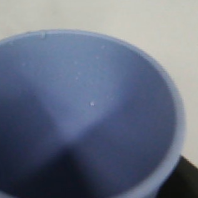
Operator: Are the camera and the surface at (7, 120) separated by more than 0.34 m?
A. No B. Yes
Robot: A
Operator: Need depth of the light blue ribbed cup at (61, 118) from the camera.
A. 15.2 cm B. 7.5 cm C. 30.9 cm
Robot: A
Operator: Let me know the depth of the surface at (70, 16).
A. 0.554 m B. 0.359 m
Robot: B
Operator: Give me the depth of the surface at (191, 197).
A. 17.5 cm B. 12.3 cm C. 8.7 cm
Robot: C
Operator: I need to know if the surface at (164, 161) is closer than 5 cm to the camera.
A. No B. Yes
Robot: A
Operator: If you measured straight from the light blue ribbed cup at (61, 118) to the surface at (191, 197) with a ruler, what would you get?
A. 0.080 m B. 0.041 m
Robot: A
